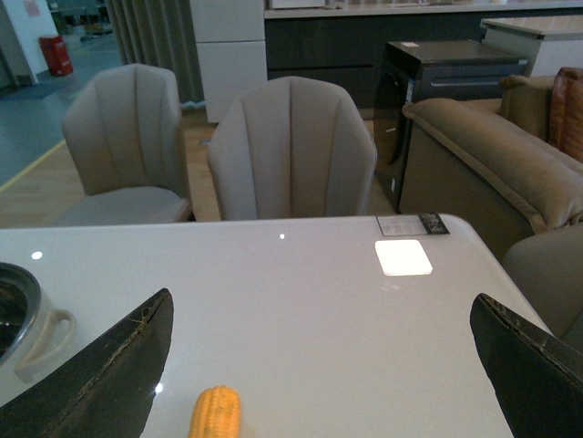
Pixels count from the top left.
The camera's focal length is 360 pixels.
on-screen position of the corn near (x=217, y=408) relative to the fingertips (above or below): Below
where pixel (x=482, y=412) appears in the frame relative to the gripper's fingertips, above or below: Below
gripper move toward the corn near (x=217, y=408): Left 8.4 centimeters; down 27.7 centimeters; forward 14.7 centimeters
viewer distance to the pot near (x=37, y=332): 36.9 centimeters
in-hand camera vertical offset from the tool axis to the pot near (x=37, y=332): Down 21.2 centimeters
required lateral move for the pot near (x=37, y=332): Left
